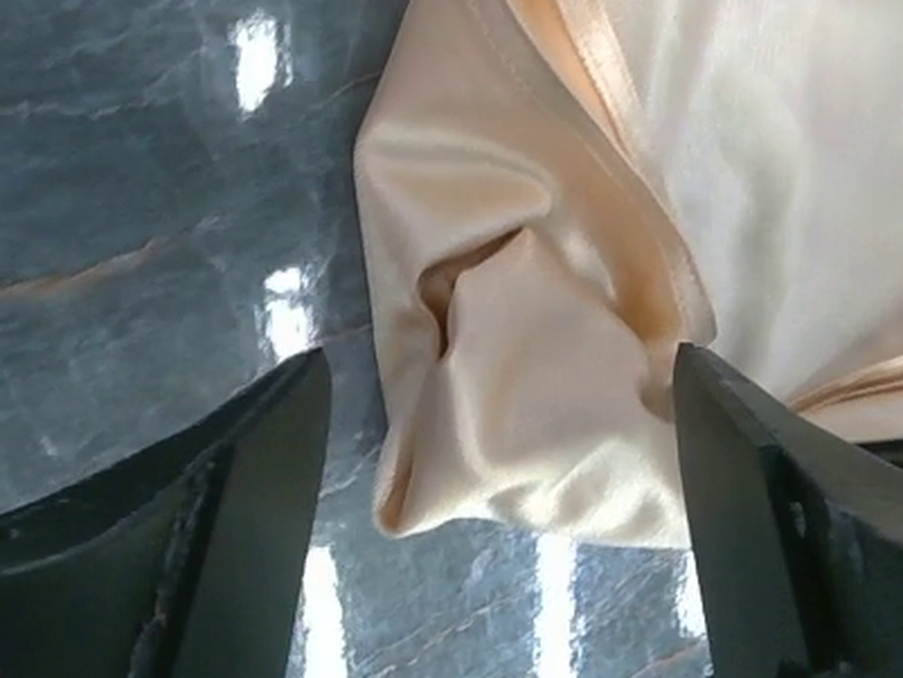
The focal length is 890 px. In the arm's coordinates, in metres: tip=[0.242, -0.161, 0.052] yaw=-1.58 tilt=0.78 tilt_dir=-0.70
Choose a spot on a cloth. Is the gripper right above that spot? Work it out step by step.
Cloth: pixel (685, 100)
Spot straight below the gripper: (402, 306)
Gap right in the picture ≈ 0.081 m
Gap up in the picture ≈ 0.035 m
Picture right, in the arm's axes = (cos(yaw), sin(yaw)) = (cos(-1.58), sin(-1.58)) = (-0.009, -1.000)
Picture up, in the arm's axes = (-sin(yaw), cos(yaw)) = (1.000, -0.009)
Move = gap right · picture right + gap up · picture up = 0.081 · (-0.009, -1.000) + 0.035 · (1.000, -0.009) = (0.034, -0.081) m
Target = tip + move = (0.242, -0.161) + (0.034, -0.081) = (0.276, -0.242) m
Distance to move = √(0.034² + (-0.081)²) = 0.088 m
Lined up (within 0.02 m)? 0.088 ≥ 0.02, so no
